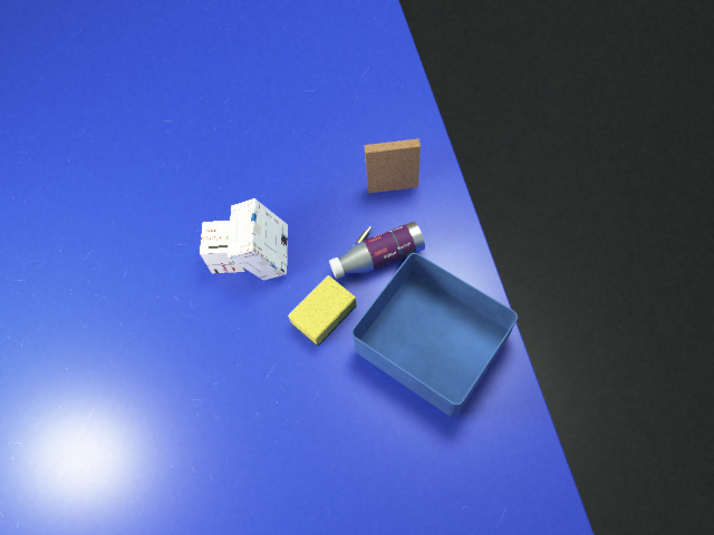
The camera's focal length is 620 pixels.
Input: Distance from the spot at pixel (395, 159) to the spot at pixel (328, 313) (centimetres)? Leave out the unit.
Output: 25.6
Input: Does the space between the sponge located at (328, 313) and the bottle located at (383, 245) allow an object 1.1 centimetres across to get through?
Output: no
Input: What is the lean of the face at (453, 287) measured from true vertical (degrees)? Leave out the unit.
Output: 0
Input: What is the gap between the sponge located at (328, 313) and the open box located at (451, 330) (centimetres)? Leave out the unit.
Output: 3.4
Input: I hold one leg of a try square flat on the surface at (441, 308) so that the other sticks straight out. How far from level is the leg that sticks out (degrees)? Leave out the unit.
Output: 90
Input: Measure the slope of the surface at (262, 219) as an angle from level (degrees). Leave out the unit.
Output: 66
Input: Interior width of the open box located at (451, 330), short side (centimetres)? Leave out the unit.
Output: 15.2
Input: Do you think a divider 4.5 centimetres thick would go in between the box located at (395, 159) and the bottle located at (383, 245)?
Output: yes
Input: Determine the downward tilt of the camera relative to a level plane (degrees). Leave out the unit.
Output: 63
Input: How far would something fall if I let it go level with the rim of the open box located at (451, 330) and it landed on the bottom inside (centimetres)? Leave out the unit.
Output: 6.4
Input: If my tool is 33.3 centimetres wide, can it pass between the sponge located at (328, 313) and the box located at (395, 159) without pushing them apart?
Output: no
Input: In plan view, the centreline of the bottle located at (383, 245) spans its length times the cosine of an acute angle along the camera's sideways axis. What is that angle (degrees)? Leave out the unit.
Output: 23
